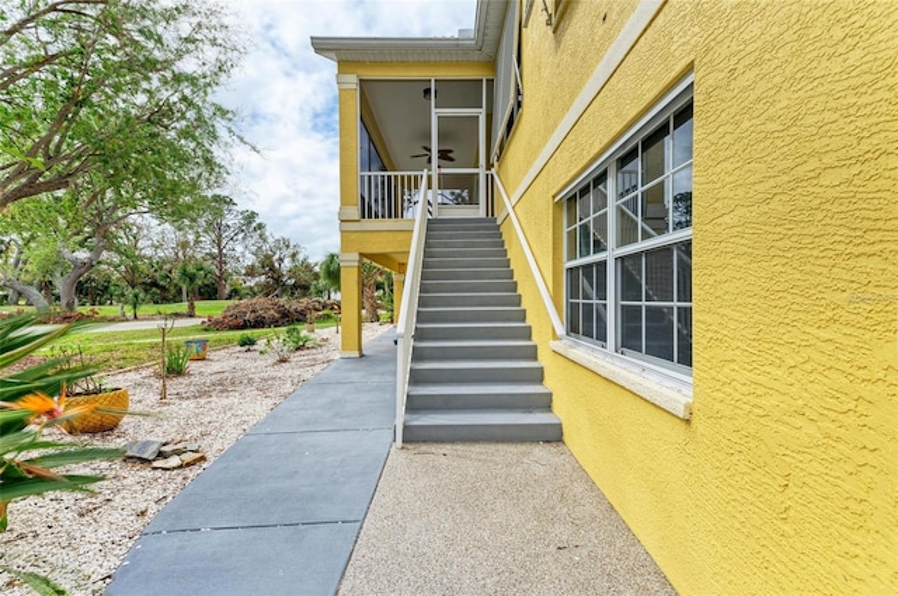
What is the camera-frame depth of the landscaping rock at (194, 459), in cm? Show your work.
Edges: (181, 461), (204, 454)
True size across the view ≈ 20.9 cm
Size in the image = √((204 − 181)² + (461 − 454)²) = 24 px
Focal length ≈ 410 px
Distance from the camera = focal length × true size ÷ size in the image = 410 × 20.9 ÷ 24 = 357.0 cm
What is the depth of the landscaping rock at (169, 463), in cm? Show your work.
Edges: (152, 467), (181, 458)
True size across the view ≈ 24.7 cm
Size in the image = √((181 − 152)² + (467 − 458)²) = 30 px
Distance from the camera = focal length × true size ÷ size in the image = 410 × 24.7 ÷ 30 = 337.6 cm
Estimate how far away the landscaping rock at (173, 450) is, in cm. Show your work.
Edges: (159, 453), (189, 445)
True size across the view ≈ 27.0 cm
Size in the image = √((189 − 159)² + (453 − 445)²) = 31 px
Distance from the camera = focal length × true size ÷ size in the image = 410 × 27.0 ÷ 31 = 357.1 cm
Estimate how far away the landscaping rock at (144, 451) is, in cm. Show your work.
Edges: (124, 448), (160, 450)
True size across the view ≈ 30.6 cm
Size in the image = √((160 − 124)² + (450 − 448)²) = 36 px
Distance from the camera = focal length × true size ÷ size in the image = 410 × 30.6 ÷ 36 = 348.5 cm
